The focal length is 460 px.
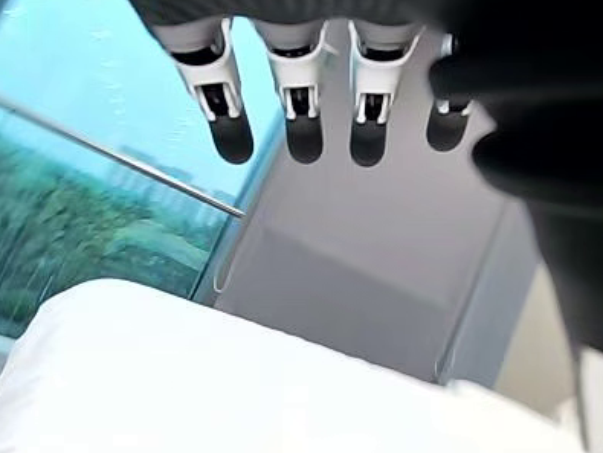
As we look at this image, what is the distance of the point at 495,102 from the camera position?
0.066 meters

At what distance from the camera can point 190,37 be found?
104mm

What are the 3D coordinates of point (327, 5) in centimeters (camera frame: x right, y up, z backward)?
(0.5, 3.8, -7.8)

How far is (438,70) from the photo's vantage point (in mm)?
67

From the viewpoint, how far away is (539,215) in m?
0.071

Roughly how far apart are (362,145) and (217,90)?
6.0 cm

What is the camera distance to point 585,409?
0.277ft

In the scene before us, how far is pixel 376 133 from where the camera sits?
165 mm

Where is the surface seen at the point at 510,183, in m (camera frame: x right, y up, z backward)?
(0.031, 0.006, -0.067)

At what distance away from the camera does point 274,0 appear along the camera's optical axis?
0.080 m

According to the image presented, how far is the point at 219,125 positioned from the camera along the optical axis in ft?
0.506

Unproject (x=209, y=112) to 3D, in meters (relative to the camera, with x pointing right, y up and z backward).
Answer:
(-0.029, 0.037, -0.148)

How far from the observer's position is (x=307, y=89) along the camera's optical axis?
0.510 feet
